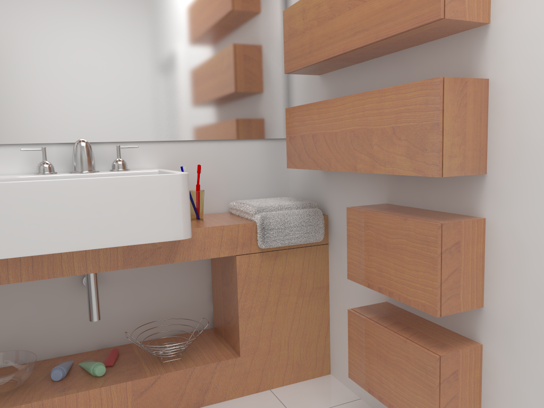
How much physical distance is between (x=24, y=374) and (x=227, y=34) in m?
1.57

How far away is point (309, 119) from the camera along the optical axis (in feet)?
5.71

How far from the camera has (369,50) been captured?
1490mm

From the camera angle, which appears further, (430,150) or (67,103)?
(67,103)

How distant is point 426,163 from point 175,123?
1194 mm

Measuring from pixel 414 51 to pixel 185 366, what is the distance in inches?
54.9

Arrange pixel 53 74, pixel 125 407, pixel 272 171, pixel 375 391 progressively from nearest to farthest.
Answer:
pixel 375 391, pixel 125 407, pixel 53 74, pixel 272 171

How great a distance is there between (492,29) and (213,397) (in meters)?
1.58

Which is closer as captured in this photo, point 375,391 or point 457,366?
point 457,366

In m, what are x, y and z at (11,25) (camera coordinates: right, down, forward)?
(-0.97, -0.67, 1.76)

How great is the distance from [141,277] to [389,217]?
3.86ft

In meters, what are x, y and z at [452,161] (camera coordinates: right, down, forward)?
(0.45, -0.11, 1.18)

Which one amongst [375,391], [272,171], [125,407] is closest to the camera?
[375,391]

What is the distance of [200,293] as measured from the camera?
85.5 inches

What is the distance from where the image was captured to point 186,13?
202 cm

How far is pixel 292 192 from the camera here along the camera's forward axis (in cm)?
228

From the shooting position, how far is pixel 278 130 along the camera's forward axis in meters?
2.24

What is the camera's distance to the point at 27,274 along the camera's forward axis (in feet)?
5.06

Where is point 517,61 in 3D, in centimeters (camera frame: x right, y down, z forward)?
(59, -34, 113)

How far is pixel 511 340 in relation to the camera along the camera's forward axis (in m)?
1.21

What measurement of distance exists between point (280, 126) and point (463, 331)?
4.15 feet

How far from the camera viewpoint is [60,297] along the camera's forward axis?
1.93 m

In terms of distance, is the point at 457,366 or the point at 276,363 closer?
the point at 457,366
